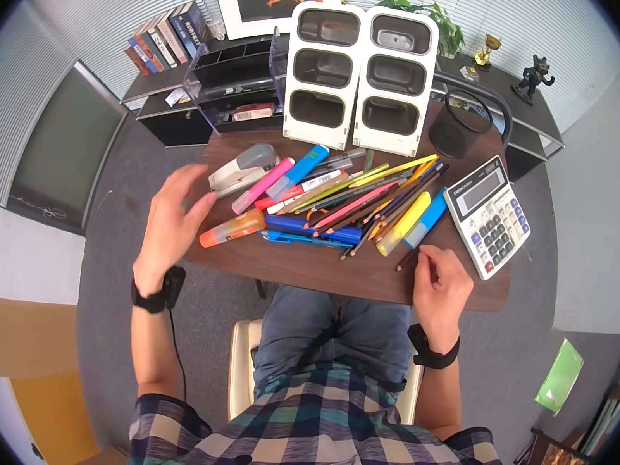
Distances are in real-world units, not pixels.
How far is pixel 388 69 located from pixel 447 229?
292 millimetres

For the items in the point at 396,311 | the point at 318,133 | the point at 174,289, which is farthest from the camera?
the point at 396,311

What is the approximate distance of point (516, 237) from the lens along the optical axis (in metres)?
0.30

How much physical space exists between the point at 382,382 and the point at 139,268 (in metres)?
0.52

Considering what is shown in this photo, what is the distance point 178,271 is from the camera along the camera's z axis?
0.997ft

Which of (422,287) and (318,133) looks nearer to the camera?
(422,287)

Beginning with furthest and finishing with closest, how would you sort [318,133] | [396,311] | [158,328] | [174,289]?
[396,311]
[318,133]
[174,289]
[158,328]

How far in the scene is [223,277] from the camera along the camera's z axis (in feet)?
3.65

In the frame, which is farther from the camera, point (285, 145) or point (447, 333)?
point (285, 145)

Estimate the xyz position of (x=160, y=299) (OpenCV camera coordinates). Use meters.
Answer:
(-0.205, 0.093, 0.270)

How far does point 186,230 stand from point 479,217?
1.417 feet

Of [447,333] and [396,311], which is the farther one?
[396,311]

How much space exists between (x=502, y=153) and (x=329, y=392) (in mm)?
556

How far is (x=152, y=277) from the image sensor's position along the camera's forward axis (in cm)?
24.4

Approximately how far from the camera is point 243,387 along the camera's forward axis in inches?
21.96

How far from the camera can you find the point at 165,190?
0.843 feet

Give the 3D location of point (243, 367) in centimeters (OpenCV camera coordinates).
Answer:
(-18.6, 38.4, 57.7)

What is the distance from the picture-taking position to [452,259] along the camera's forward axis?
0.27 metres

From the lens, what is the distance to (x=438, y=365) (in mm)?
268

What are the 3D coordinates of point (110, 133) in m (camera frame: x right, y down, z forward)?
(-1.753, -0.878, 1.403)

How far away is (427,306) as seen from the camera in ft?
0.89

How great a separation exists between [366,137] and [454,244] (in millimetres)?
216

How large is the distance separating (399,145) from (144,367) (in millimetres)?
516
